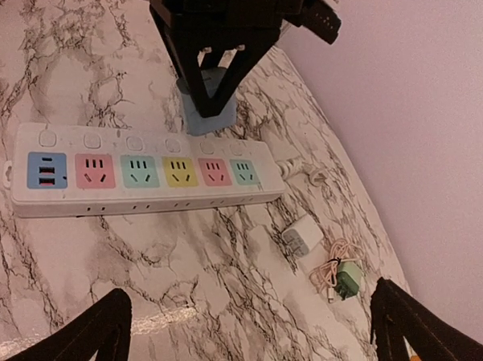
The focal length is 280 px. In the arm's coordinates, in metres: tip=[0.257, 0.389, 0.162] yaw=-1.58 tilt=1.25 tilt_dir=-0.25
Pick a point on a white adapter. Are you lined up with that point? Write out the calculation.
White adapter: at (303, 236)
Where the gripper would land if it went straight down: (139, 331)
Gap right in the image ≈ 0.171 m
Gap up in the image ≈ 0.128 m
Image right, in the arm's axes = (cos(yaw), sin(yaw)) = (cos(-1.58), sin(-1.58)) = (-0.009, -1.000)
Image up, in the arm's axes = (-sin(yaw), cos(yaw)) = (1.000, -0.009)
Move = gap right × image right + gap up × image up = 0.171 × (-0.009, -1.000) + 0.128 × (1.000, -0.009) = (0.126, -0.172) m
Target = tip + move = (0.257, 0.389) + (0.126, -0.172) = (0.383, 0.217) m
Length of the move = √(0.126² + (-0.172)²) = 0.213 m
Lined up (within 0.02 m)? 0.213 ≥ 0.02, so no
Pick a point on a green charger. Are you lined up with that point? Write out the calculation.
Green charger: at (349, 274)
Where the gripper would land if it went straight down: (139, 331)
Gap right in the image ≈ 0.259 m
Gap up in the image ≈ 0.088 m
Image right, in the arm's axes = (cos(yaw), sin(yaw)) = (cos(-1.58), sin(-1.58)) = (-0.009, -1.000)
Image up, in the arm's axes = (-sin(yaw), cos(yaw)) = (1.000, -0.009)
Move = gap right × image right + gap up × image up = 0.259 × (-0.009, -1.000) + 0.088 × (1.000, -0.009) = (0.086, -0.260) m
Target = tip + move = (0.257, 0.389) + (0.086, -0.260) = (0.343, 0.129) m
Length of the move = √(0.086² + (-0.260)²) = 0.274 m
Lined up (within 0.02 m)? 0.274 ≥ 0.02, so no
